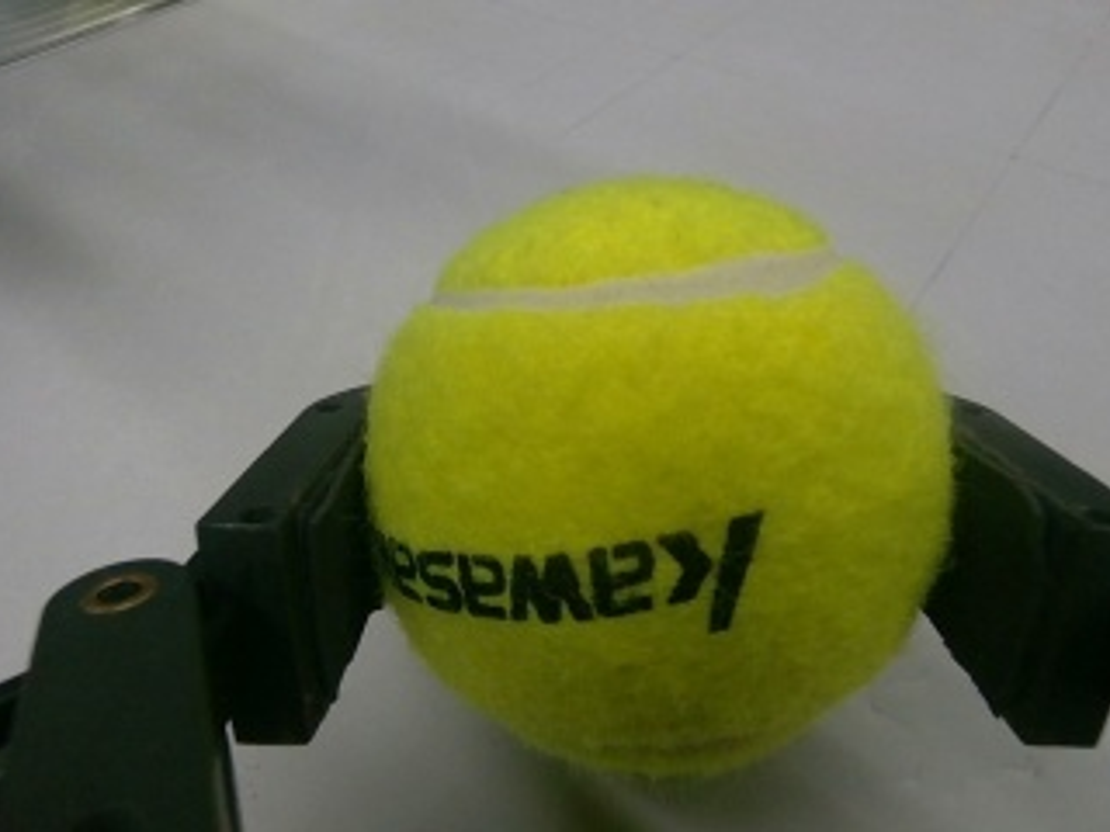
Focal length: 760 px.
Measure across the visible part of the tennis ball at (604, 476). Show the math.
True span ≈ 4.8 cm
Endpoints: (369, 476), (948, 476)
Span in the image = 948 - 369 = 579 px
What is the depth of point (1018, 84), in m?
0.258
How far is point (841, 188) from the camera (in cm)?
21.7
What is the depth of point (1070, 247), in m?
0.198
